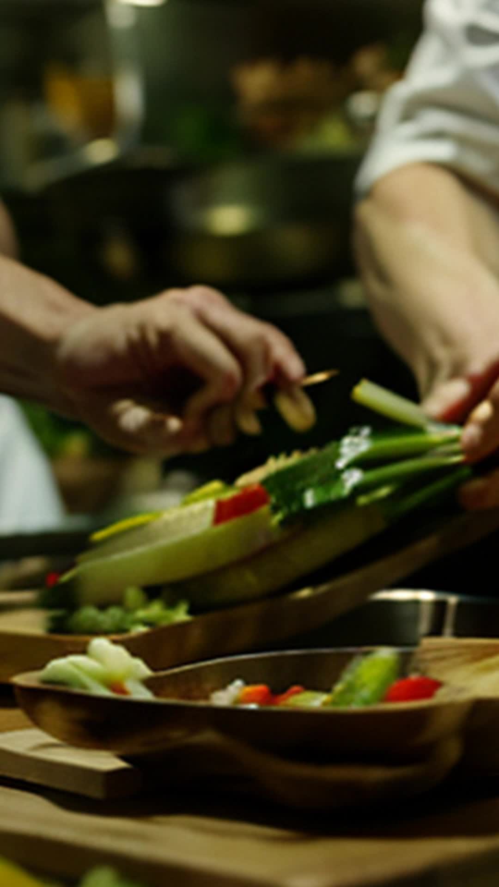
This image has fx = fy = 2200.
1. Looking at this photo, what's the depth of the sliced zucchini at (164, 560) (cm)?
About 171.2 centimeters from the camera.
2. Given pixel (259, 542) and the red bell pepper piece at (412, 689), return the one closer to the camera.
It looks like the red bell pepper piece at (412, 689) is nearer.
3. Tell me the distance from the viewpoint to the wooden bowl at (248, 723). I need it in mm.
It's about 1252 millimeters away.
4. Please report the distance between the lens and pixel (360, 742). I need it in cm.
124.9 centimeters from the camera.
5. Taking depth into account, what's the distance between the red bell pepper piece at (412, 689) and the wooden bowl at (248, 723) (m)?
That's roughly 0.135 meters.
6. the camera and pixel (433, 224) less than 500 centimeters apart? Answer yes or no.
Yes
